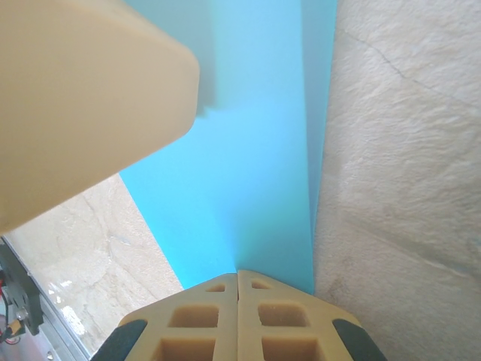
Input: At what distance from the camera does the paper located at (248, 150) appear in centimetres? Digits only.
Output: 7.1
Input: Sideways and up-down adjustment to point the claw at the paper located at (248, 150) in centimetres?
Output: 0.2 to the right / 4.6 up
